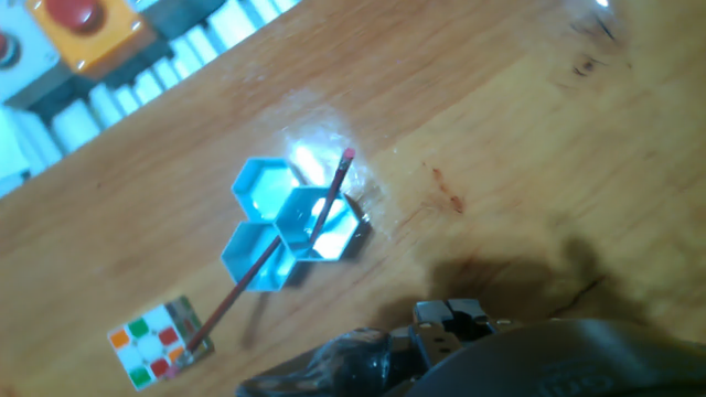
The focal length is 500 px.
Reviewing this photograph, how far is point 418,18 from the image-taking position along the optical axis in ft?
1.591

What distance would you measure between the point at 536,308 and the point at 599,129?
18.2 centimetres

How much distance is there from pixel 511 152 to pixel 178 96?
326 millimetres

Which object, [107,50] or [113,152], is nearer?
[107,50]

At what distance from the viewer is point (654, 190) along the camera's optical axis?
48.0 cm

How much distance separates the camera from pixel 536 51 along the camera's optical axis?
0.484 metres

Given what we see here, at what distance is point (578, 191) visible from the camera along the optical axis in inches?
18.90

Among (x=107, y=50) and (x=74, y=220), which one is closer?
(x=107, y=50)

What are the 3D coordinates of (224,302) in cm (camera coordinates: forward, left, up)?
(38.2, 10.4, -7.7)

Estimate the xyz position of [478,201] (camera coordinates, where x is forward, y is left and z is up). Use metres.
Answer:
(0.481, -0.113, 0.001)

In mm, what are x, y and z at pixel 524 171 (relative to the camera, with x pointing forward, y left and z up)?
(481, -158, 29)

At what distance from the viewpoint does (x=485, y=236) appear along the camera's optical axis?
48.0cm

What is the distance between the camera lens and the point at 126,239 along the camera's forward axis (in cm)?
48.1

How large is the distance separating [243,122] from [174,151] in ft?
0.234

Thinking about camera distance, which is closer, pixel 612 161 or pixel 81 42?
pixel 81 42

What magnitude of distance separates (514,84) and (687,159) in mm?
180

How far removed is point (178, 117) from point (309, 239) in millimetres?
178

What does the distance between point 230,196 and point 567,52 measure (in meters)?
0.354

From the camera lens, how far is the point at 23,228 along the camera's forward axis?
0.482 meters

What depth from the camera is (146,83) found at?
0.487 m

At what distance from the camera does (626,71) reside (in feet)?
1.583
